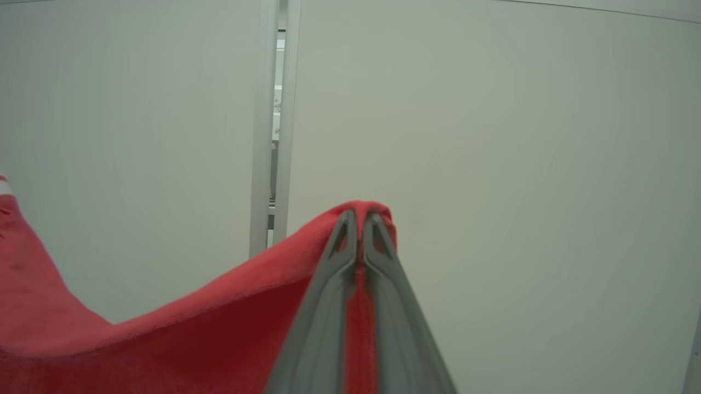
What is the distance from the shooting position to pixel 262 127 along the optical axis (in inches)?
23.79

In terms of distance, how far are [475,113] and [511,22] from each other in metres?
0.205

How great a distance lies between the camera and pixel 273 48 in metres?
0.593

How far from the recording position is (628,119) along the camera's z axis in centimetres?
54.1

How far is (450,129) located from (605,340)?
1.917 feet

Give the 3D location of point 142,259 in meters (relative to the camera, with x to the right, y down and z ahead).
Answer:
(-0.508, 0.153, 0.648)

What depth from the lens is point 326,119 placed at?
0.592 m

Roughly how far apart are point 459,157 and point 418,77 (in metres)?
0.190

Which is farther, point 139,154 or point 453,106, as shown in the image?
point 139,154

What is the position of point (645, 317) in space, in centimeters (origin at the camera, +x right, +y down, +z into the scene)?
(66.2, 26.9, 56.3)

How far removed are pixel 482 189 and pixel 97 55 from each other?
0.971m

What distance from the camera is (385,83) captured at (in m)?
0.577

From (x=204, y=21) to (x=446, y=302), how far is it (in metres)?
0.845

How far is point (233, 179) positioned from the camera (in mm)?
620

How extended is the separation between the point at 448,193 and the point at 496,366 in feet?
1.333

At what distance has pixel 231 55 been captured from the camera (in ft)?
1.992

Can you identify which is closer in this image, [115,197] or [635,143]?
[635,143]

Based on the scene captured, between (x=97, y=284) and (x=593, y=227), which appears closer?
(x=593, y=227)

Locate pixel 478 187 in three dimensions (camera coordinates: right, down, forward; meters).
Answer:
(0.276, -0.018, 0.575)

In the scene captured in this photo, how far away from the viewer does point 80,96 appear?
64.2cm

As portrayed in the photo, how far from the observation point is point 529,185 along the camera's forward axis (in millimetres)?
566
